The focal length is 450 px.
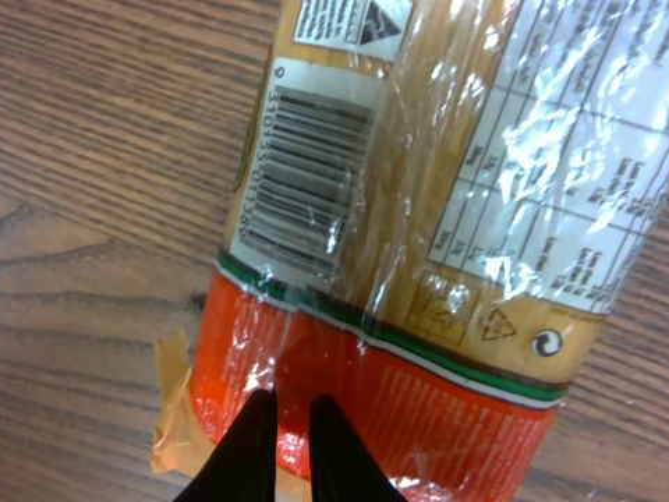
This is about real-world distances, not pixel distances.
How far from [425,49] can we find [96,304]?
12.0cm

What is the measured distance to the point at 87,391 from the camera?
14.4 centimetres

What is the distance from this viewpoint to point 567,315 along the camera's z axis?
8.2 cm

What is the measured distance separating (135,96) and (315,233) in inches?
2.95

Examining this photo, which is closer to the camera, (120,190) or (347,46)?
(347,46)

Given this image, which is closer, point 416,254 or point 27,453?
point 416,254

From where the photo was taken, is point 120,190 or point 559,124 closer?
point 559,124

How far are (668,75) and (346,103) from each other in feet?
0.17

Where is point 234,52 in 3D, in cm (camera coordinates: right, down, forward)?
(-2.6, -5.2, 11.7)

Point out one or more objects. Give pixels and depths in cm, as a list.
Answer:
- pack [441, 209]: 7.9 cm

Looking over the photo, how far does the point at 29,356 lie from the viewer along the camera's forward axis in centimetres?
14.4

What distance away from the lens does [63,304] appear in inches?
5.46

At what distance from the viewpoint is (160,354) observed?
0.14m

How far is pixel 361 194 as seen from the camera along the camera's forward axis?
0.276 feet

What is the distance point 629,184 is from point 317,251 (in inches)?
2.13

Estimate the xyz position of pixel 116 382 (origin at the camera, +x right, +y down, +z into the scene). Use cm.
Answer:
(-7.1, 4.3, 14.1)

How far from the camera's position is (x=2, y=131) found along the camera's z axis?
0.428 ft

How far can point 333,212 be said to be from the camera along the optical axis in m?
0.09
